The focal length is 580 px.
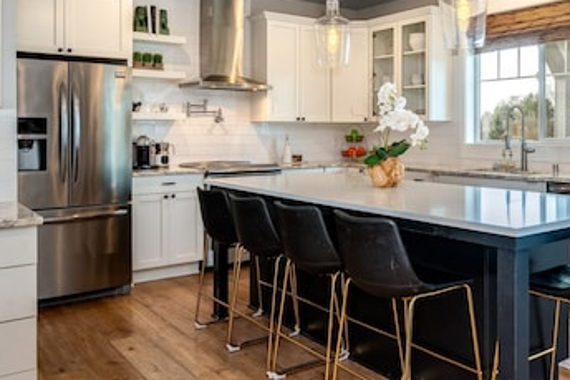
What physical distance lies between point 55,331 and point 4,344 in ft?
4.95

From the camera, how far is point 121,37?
4733mm

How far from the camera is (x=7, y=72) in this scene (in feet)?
9.45

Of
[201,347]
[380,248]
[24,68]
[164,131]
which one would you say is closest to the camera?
[380,248]

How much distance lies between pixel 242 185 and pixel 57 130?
153cm

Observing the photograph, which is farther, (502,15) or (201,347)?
(502,15)

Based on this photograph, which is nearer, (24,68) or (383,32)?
(24,68)

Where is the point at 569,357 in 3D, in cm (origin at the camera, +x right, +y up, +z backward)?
(156, -92, -305)

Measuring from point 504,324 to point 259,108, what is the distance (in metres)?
4.27

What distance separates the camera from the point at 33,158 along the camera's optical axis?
167 inches

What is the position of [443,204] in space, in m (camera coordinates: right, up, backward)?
(0.71, -0.07, -2.51)

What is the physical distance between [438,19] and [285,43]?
1542mm

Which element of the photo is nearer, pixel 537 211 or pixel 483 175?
pixel 537 211

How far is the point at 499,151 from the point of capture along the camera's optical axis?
5.03 metres

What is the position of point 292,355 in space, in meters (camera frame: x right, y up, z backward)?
(0.06, -0.92, -3.33)

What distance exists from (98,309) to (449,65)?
3719 millimetres

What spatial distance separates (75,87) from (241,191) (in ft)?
5.16

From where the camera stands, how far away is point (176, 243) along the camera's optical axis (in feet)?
16.6

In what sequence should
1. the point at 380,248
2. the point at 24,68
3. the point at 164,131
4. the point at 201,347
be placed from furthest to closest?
the point at 164,131
the point at 24,68
the point at 201,347
the point at 380,248

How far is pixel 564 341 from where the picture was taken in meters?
2.75

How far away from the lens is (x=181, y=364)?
3.31 meters

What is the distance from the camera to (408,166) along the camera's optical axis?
5457 millimetres

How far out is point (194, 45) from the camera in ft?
18.5
